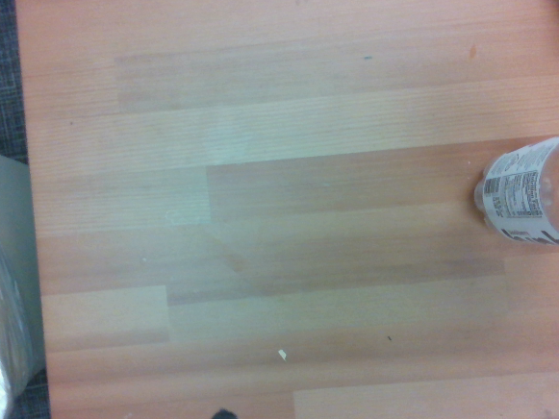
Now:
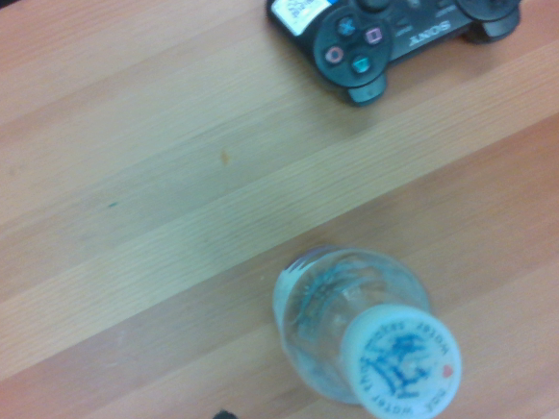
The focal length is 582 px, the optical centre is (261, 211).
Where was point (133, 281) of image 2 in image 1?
[363, 125]
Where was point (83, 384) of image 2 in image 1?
[296, 191]
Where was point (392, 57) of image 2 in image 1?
out of view
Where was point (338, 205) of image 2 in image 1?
[554, 125]
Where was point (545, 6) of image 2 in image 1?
out of view
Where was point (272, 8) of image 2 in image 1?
out of view
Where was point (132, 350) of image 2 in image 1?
[343, 179]
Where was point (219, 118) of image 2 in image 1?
[481, 18]
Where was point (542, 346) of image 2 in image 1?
out of view
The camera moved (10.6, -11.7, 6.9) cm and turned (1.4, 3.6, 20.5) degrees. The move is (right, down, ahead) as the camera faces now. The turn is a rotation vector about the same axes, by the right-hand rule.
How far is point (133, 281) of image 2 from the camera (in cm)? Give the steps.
Match in image 1: (363, 125)
Lens distortion: small
With the camera's turn undone = (363, 125) rotated by (-1.4, -3.6, -20.5) degrees = (293, 116)
Parallax in y = 116 - 281 = -165 px
Pixels from centre = 116 - 211 = -95 px
Depth = (focal length * move down - pixels from centre * move ahead) / parallax = (582 * (-11.7) - (-95) * 6.9) / (-165) = (-6809.4 - (-655.5)) / (-165) = -6153.9 / (-165) = 37.3 cm
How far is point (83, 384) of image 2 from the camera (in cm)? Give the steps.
Match in image 1: (296, 191)
Lens distortion: small
With the camera's turn undone = (296, 191) rotated by (-1.4, -3.6, -20.5) degrees = (253, 200)
Parallax in y = 200 - 384 = -184 px
Pixels from centre = 200 - 211 = -11 px
Depth = (focal length * move down - pixels from centre * move ahead) / parallax = (582 * (-11.7) - (-11) * 6.9) / (-184) = (-6809.4 - (-75.9)) / (-184) = -6733.5 / (-184) = 36.6 cm
